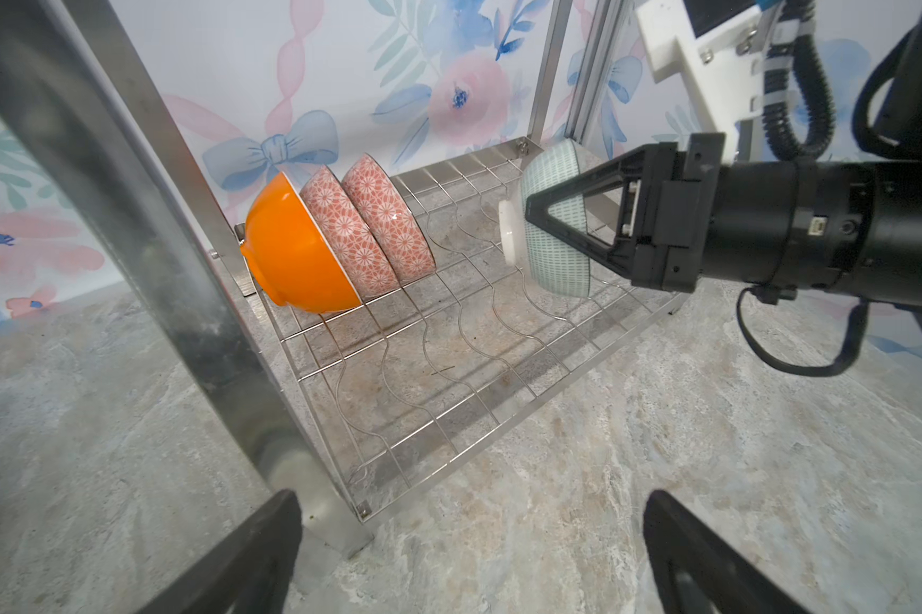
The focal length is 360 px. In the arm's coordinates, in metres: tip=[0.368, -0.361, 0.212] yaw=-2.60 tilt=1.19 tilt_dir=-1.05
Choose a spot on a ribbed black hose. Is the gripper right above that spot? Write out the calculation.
Ribbed black hose: at (797, 9)
Where the gripper would land: (454, 591)
Gap right in the picture ≈ 0.138 m
Gap up in the picture ≈ 0.169 m
Picture right, in the arm's axes = (cos(yaw), sin(yaw)) = (cos(-2.60), sin(-2.60)) = (-0.857, -0.516)
Picture up, in the arm's axes = (-sin(yaw), cos(yaw)) = (0.516, -0.857)
Move = gap right · picture right + gap up · picture up = 0.138 · (-0.857, -0.516) + 0.169 · (0.516, -0.857) = (-0.031, -0.216) m
New position = tip + move = (0.368, -0.361) + (-0.031, -0.216) = (0.337, -0.577) m
Distance to move = √((-0.031)² + (-0.216)²) = 0.218 m
Lined up (within 0.02 m)? 0.218 ≥ 0.02, so no
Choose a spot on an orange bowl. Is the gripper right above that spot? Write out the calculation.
Orange bowl: at (298, 272)
Where the gripper would land: (454, 591)
Gap right in the picture ≈ -0.123 m
Gap up in the picture ≈ 0.168 m
Picture right, in the arm's axes = (cos(yaw), sin(yaw)) = (cos(-2.60), sin(-2.60)) = (-0.857, -0.516)
Picture up, in the arm's axes = (-sin(yaw), cos(yaw)) = (0.516, -0.857)
Move = gap right · picture right + gap up · picture up = -0.123 · (-0.857, -0.516) + 0.168 · (0.516, -0.857) = (0.192, -0.081) m
New position = tip + move = (0.368, -0.361) + (0.192, -0.081) = (0.560, -0.442) m
Distance to move = √(0.192² + (-0.081)²) = 0.208 m
Lined up (within 0.02 m)? 0.208 ≥ 0.02, so no
